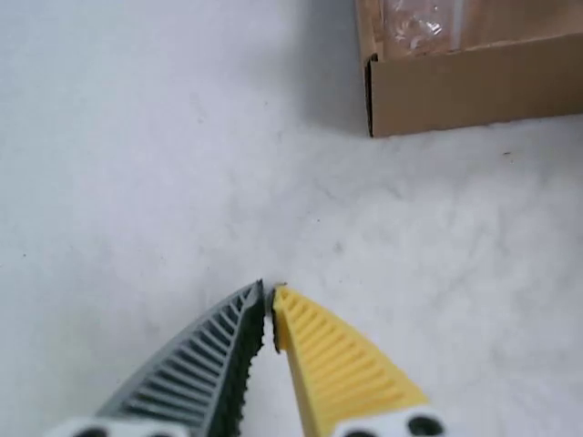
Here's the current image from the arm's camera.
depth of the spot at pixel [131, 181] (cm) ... 22.9
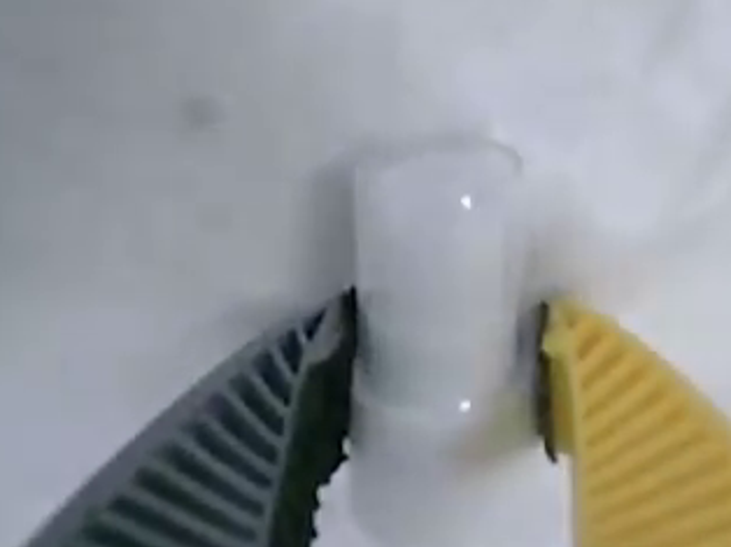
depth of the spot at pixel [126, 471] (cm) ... 10.0
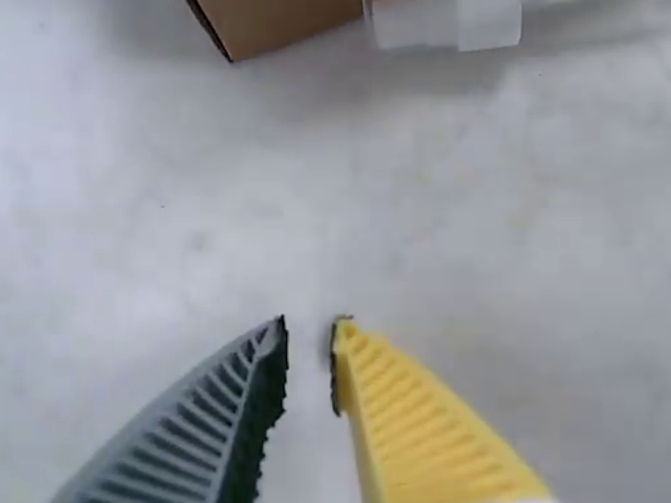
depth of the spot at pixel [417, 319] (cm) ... 16.4
